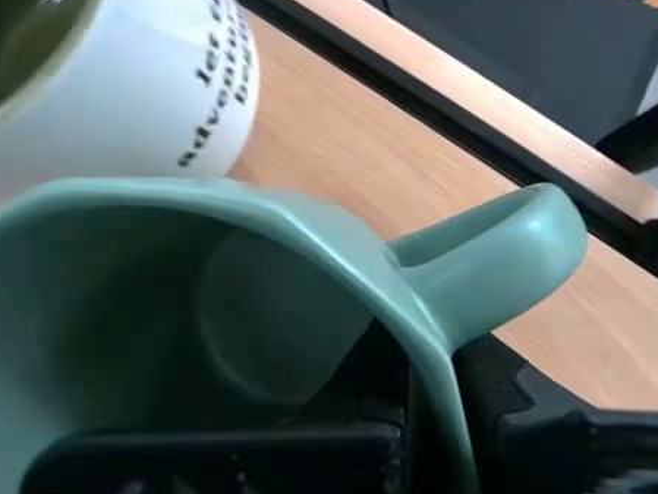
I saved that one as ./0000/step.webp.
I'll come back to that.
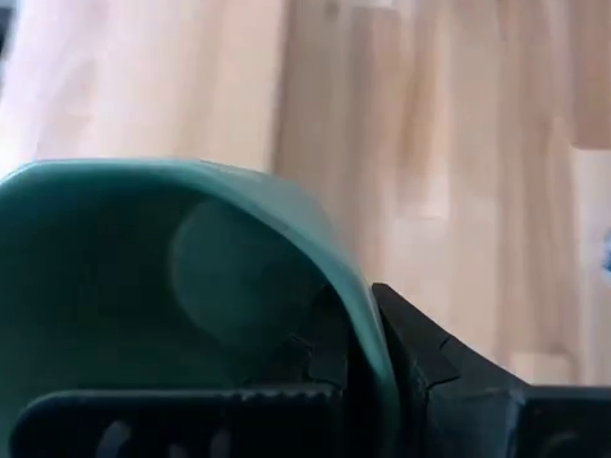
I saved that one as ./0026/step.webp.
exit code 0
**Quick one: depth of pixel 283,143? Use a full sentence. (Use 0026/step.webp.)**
The distance from the camera to pixel 283,143 comes out to 31.3 cm.

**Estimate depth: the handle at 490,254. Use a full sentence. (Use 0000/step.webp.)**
Along the camera's viewing axis, the handle at 490,254 is 7.8 cm out.

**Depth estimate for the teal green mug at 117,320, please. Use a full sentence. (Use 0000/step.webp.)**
By my estimate, the teal green mug at 117,320 is 11.0 cm from the camera.

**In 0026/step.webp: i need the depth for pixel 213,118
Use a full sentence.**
The distance from the camera to pixel 213,118 comes out to 27.4 cm.

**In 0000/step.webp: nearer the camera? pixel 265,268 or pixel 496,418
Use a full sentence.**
Between pixel 496,418 and pixel 265,268, the nearer to the camera turns out to be pixel 496,418.

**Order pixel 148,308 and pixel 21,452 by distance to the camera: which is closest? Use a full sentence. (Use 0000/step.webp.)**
Looking at pixel 148,308 and pixel 21,452, the camera sits closer to pixel 21,452.

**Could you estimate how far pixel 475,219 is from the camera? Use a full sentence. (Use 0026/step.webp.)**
Pixel 475,219 is at a depth of 28.4 cm.

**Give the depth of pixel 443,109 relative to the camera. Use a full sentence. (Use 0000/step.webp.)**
From the lens, pixel 443,109 is about 19.7 cm away.

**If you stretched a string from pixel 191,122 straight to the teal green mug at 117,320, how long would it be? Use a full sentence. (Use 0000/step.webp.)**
The 3D distance between pixel 191,122 and the teal green mug at 117,320 comes to 5.3 cm.

